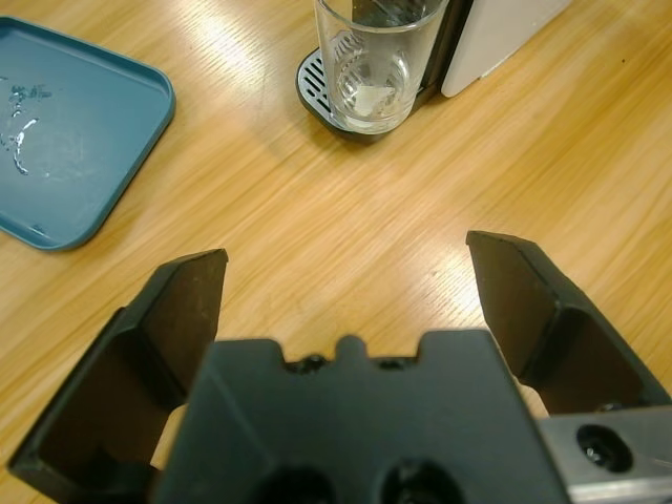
Which is the far one, the spot at pixel <85, 378> or the spot at pixel <150, 245>?
A: the spot at pixel <150, 245>
B: the spot at pixel <85, 378>
Answer: A
Tell me the distance between the camera and the spot at pixel <648, 149>.
A: 16.4 centimeters
B: 25.7 centimeters
C: 63.2 centimeters
D: 40.3 centimeters
Answer: B
Check the photo: how much farther is the spot at pixel <496, 128> than the spot at pixel <456, 66>?
A: 3.5 centimeters
B: 1.7 centimeters
Answer: A
